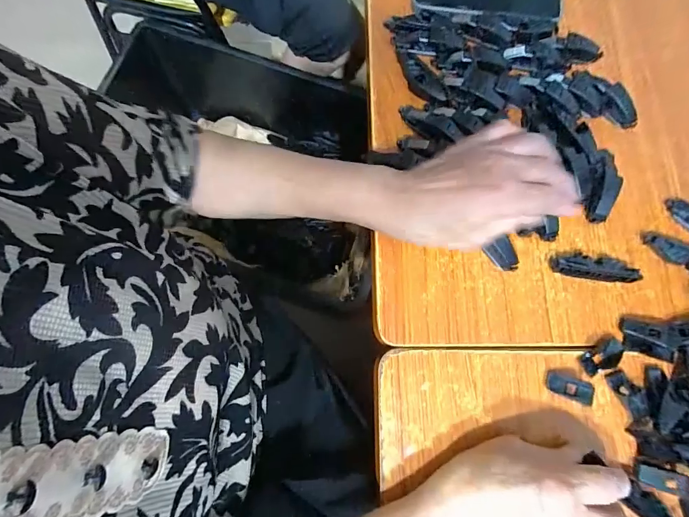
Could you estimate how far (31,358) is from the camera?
0.543ft

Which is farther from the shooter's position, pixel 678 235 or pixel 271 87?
pixel 271 87

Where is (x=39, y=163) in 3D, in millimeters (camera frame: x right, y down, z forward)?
(-151, -47, 182)

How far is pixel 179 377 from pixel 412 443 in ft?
0.652

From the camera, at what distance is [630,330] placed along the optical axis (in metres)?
0.348

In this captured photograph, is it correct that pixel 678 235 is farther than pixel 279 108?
No

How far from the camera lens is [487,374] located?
0.340m

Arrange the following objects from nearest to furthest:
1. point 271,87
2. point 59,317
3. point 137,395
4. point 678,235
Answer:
point 59,317, point 137,395, point 678,235, point 271,87

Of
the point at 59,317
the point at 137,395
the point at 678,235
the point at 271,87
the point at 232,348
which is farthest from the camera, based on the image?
the point at 271,87

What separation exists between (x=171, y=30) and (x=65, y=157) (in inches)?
28.06

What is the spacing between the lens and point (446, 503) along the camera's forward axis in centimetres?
28.4

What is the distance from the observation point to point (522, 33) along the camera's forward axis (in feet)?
1.354

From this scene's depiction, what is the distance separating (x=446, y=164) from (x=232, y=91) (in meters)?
0.662

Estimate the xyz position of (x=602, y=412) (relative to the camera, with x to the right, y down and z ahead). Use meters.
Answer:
(0.223, 0.133, 0.338)

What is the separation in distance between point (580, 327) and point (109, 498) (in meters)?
0.380

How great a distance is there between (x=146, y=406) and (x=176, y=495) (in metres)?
0.066

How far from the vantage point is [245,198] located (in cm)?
32.8

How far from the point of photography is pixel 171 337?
0.241 meters

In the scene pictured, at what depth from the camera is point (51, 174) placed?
190 millimetres

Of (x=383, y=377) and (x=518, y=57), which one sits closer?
(x=383, y=377)

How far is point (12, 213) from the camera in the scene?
0.540ft

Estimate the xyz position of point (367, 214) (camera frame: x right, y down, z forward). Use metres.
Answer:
(0.018, -0.035, 0.297)

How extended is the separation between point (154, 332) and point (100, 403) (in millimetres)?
47
